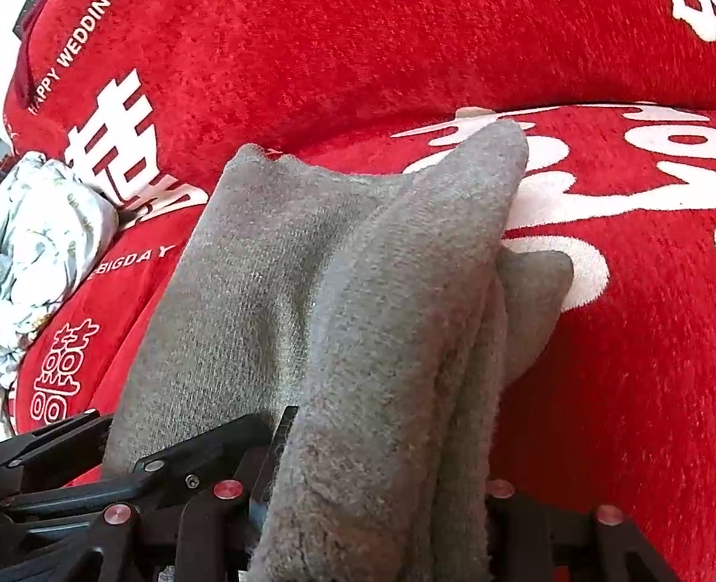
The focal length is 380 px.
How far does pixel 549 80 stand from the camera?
0.914ft

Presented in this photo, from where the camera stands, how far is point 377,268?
0.102 meters

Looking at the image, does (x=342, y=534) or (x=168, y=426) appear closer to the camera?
(x=342, y=534)

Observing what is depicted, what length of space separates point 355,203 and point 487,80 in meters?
0.225

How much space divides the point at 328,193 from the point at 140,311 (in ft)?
1.232

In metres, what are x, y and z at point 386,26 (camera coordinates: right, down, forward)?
(0.025, -0.245, 0.285)

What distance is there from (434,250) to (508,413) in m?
0.089

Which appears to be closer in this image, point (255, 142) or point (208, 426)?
point (208, 426)

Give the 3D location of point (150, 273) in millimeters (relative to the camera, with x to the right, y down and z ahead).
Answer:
(-296, -31, 482)

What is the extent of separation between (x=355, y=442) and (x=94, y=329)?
529 millimetres

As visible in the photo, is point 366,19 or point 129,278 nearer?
point 366,19

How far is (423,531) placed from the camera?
0.071 metres

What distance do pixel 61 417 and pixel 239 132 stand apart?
43.6 centimetres

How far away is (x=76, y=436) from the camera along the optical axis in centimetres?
12.6

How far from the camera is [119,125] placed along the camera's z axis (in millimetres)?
512

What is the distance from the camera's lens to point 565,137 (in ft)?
0.872

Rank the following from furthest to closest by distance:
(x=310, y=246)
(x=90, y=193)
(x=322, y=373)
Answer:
(x=90, y=193) > (x=310, y=246) > (x=322, y=373)

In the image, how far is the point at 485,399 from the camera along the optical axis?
0.302 ft

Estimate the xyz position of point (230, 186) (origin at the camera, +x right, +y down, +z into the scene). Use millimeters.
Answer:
(-76, -63, 211)

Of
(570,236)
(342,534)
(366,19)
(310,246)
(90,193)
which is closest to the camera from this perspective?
(342,534)

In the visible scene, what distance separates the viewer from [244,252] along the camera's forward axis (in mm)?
172

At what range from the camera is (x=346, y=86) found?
34.2 cm

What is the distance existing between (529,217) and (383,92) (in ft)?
0.703
